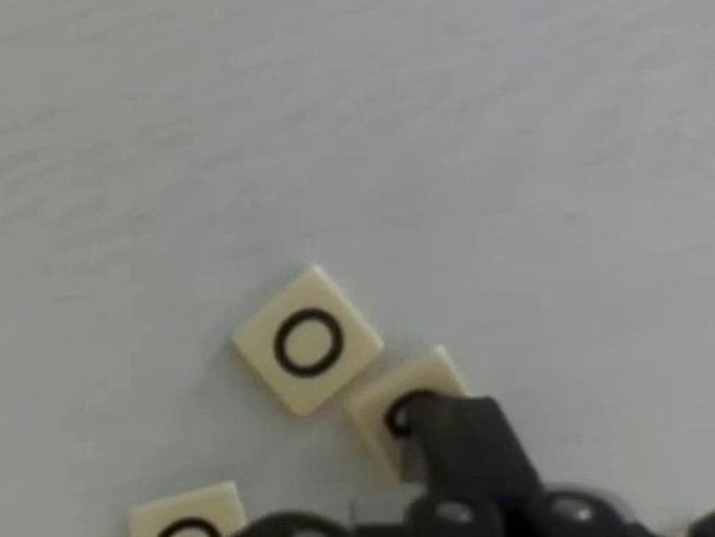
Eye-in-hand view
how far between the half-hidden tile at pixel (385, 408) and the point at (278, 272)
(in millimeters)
29 mm.

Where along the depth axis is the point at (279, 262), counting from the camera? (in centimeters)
17.3 cm.

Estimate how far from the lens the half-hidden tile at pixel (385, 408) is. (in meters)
0.175 m.

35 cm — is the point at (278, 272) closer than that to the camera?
Yes.

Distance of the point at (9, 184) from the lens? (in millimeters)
164 mm.

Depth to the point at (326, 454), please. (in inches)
6.9 in.

